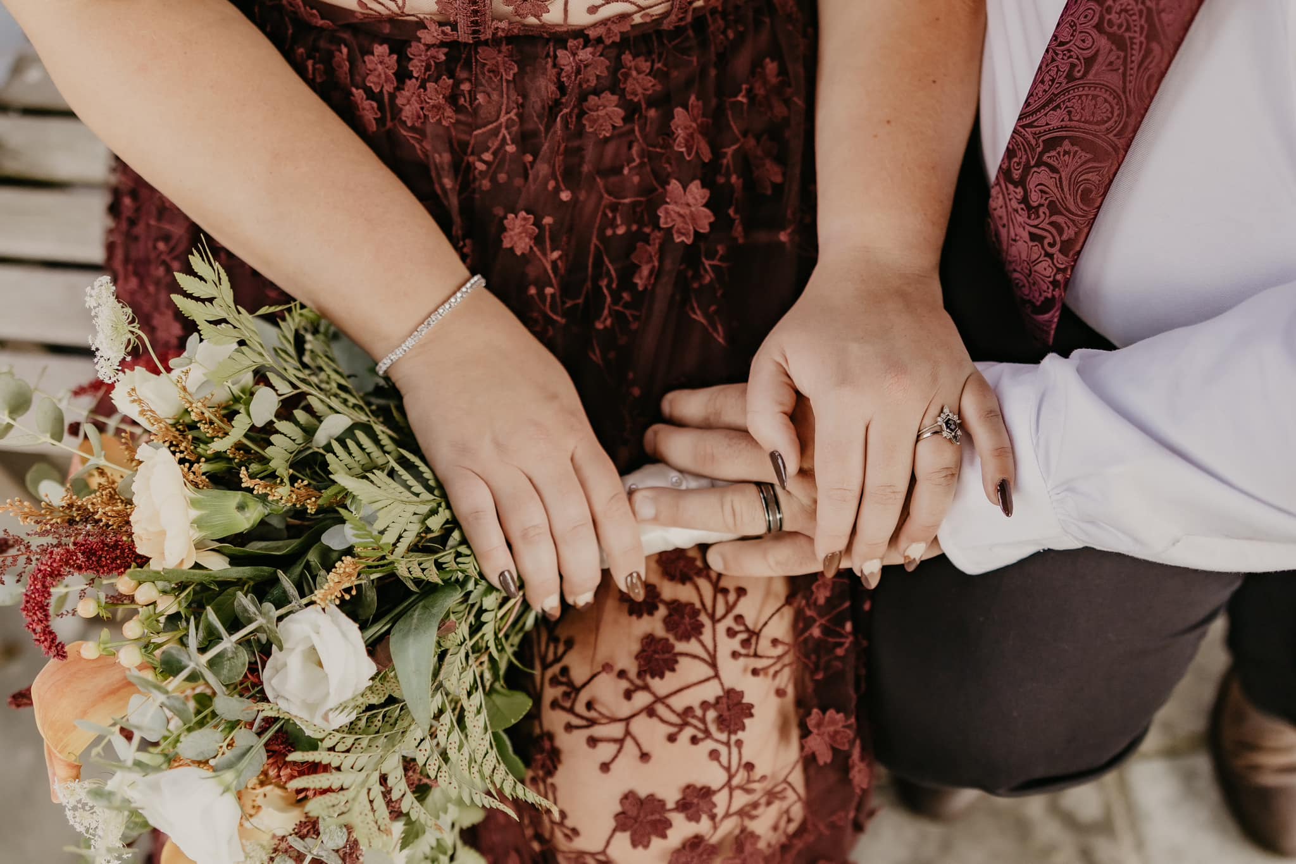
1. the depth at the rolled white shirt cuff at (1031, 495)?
I'd estimate 22.0 inches.
